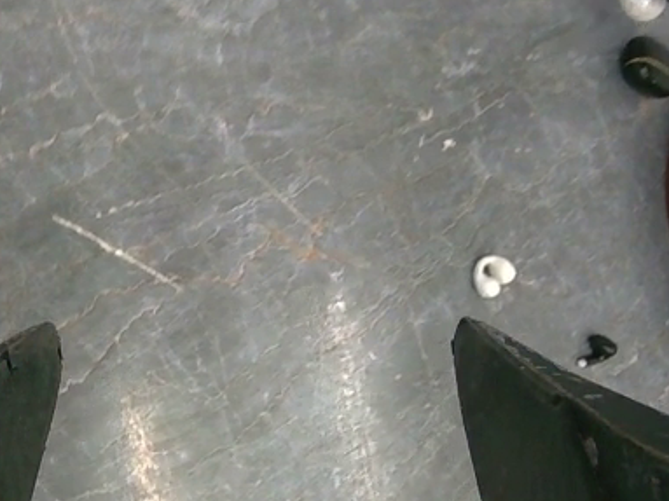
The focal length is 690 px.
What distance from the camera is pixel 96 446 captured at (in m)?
0.29

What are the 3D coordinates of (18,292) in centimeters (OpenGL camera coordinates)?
(-13.7, -1.8, -28.5)

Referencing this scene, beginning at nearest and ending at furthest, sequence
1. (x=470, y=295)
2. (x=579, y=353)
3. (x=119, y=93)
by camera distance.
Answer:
1. (x=119, y=93)
2. (x=470, y=295)
3. (x=579, y=353)

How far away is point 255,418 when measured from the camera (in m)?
0.34

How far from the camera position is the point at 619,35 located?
585 mm

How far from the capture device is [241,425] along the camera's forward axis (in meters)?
0.33

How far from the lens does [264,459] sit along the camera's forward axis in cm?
33.8

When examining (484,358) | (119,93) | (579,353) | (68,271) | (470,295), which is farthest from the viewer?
(579,353)

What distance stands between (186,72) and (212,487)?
208mm

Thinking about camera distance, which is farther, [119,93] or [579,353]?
[579,353]

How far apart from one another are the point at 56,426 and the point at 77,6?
200 millimetres

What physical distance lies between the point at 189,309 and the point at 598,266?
1.049ft

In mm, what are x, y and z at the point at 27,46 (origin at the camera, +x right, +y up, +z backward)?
(-143, 95, -305)

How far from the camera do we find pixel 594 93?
1.808 feet

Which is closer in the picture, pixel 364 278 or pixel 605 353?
pixel 364 278

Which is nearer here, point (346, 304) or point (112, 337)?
point (112, 337)

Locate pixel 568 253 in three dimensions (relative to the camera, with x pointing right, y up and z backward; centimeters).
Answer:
(16.3, -0.2, -49.9)

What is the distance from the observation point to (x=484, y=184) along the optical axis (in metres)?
0.46

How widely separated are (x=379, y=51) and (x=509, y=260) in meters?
0.16

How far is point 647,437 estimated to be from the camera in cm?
9.2

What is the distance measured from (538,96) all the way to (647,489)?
1.533 ft

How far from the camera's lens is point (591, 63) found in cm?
55.5

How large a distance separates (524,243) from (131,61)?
282 mm
